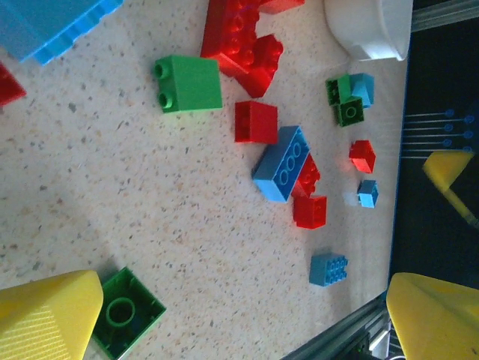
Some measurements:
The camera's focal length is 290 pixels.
[request] How much length does the long blue brick at (283, 160) have? Tell me briefly.
[reply] Estimated 68 millimeters.
[request] how far apart the long blue brick at (283, 160) and the overturned green brick at (124, 310)
Tell me briefly.
[reply] About 164 millimeters apart.
[request] For this image, determine the depth of the long blue brick at (283, 160). Tell me briefly.
[reply] The depth is 250 millimeters.
